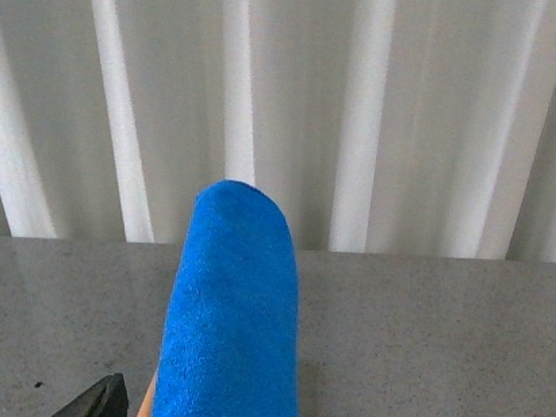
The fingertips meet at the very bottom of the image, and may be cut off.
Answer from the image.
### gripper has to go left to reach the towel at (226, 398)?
yep

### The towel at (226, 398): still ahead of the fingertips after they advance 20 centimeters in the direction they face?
nope

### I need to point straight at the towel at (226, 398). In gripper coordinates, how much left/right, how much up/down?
left by 4.3 centimeters, down by 12.3 centimeters

